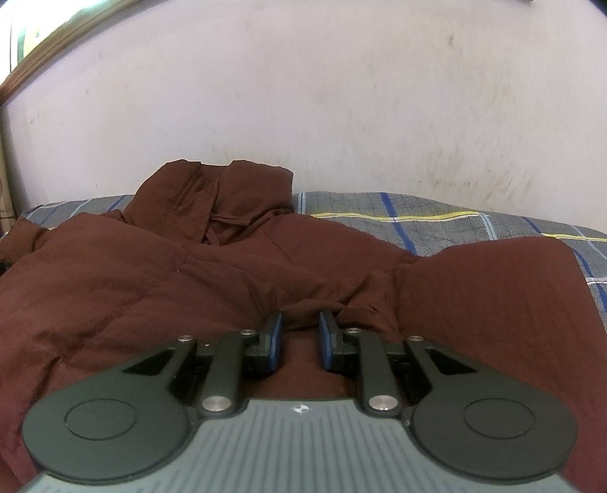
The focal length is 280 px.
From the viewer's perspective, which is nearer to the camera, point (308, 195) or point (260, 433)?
point (260, 433)

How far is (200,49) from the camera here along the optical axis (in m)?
0.311

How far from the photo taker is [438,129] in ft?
1.103

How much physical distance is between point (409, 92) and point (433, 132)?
65 mm

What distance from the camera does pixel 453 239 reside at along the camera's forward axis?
27.2 centimetres

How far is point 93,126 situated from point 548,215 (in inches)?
32.06

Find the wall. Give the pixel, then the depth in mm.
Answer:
(323, 95), 338 mm

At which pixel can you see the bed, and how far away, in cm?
(436, 220), 30.0 cm

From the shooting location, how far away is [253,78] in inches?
13.12

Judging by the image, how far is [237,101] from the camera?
352mm

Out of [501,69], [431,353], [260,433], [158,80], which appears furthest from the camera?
[158,80]

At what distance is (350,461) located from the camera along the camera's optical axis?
0.135 feet

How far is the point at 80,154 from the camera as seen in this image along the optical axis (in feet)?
1.312

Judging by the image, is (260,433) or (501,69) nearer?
(260,433)

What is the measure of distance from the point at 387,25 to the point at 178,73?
301 mm

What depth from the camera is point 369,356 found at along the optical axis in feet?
0.264

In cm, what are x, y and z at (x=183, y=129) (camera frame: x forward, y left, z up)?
(37.9, 18.0, 19.3)

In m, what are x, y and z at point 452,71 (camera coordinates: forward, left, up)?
(0.287, -0.200, 0.248)

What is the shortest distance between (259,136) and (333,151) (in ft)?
0.349
